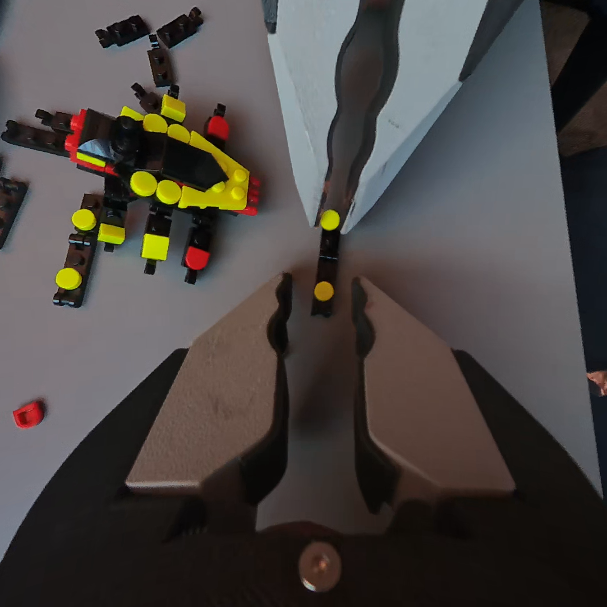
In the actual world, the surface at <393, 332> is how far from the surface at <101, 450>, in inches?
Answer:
2.9 inches
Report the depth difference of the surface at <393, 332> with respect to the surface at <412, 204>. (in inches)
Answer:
-2.7 inches
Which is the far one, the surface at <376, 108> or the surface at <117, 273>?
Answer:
the surface at <117, 273>
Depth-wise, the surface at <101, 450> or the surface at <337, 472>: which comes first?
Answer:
the surface at <101, 450>
